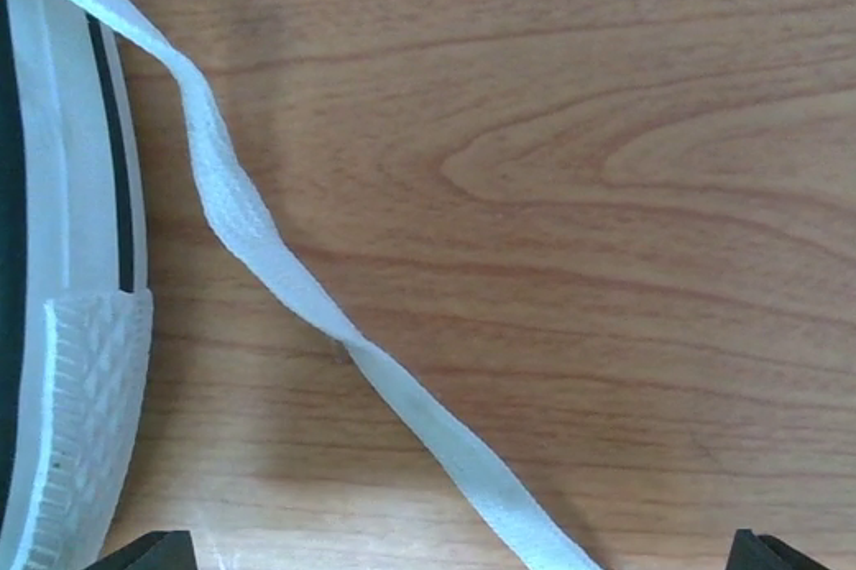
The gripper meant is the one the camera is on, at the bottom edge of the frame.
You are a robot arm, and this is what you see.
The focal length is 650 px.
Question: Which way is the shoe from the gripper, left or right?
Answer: left

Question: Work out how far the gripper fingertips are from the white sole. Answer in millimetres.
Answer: 62 mm

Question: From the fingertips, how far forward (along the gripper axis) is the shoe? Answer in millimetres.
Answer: 8 mm

